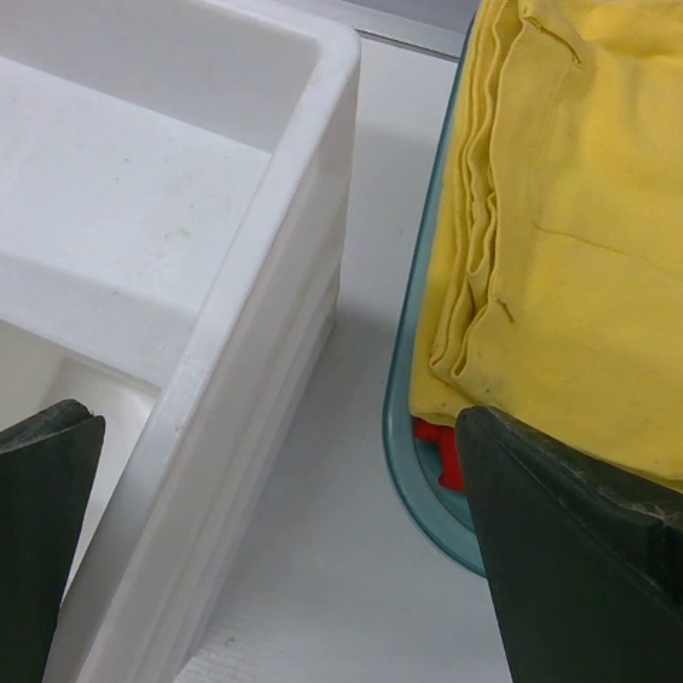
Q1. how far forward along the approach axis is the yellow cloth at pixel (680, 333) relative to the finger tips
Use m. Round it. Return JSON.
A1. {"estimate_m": 0.13}

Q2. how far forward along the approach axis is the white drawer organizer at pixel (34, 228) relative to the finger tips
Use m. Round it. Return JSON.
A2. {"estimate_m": 0.08}

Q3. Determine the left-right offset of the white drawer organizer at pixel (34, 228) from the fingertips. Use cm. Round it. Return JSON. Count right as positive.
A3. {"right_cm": -8}

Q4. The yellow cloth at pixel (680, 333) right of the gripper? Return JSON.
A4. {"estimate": true}

